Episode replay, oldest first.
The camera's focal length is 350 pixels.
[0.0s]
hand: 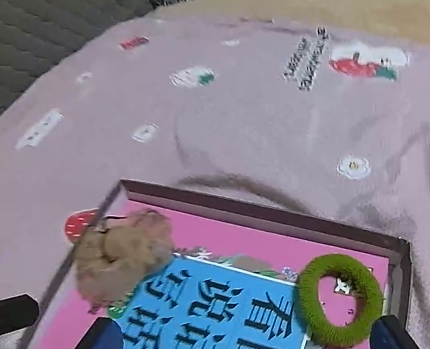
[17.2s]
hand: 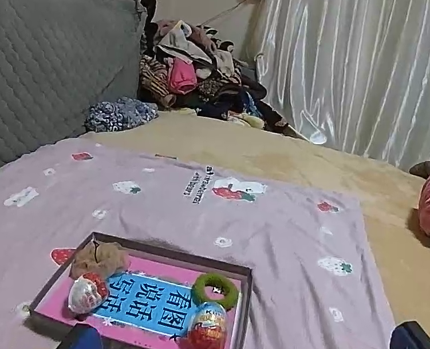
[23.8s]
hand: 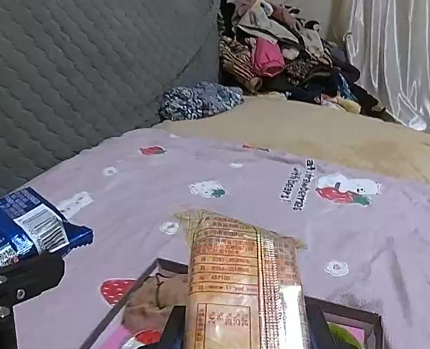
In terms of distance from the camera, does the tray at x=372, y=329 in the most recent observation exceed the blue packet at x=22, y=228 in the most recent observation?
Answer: Yes
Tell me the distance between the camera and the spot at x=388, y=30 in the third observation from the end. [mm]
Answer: Somewhere near 688 mm.
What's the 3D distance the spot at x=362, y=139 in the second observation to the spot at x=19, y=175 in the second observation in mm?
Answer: About 2480 mm apart.
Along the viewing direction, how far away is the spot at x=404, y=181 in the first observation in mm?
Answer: Roughly 341 mm.
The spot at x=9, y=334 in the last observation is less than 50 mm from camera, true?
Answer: No
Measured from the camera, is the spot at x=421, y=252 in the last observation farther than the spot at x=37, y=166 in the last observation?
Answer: No
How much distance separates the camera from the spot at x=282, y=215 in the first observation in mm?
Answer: 320 mm from the camera.
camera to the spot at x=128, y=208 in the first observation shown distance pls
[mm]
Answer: About 380 mm.
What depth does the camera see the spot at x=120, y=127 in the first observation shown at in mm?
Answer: About 492 mm.
